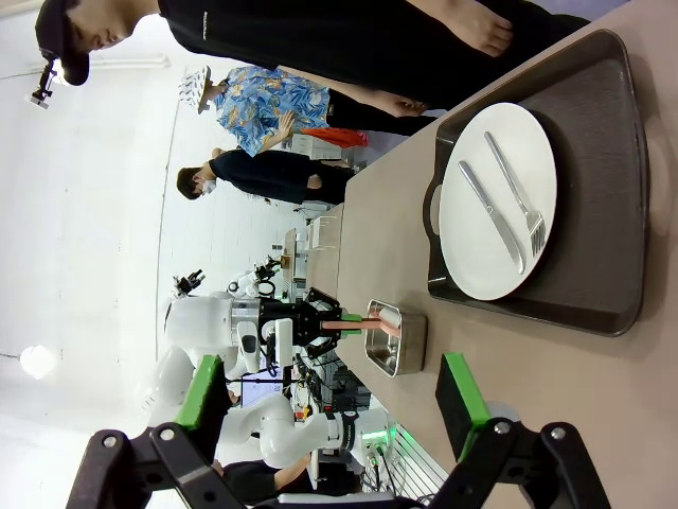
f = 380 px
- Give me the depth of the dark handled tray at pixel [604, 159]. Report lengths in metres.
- 0.309 m
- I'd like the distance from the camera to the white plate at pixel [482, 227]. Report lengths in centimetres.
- 50.3 cm
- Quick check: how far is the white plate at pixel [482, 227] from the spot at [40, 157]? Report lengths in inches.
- 189.0 in
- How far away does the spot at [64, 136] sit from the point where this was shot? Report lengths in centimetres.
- 345.1 cm
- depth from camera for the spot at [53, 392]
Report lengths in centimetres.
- 346.4 cm
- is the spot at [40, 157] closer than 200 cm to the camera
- No
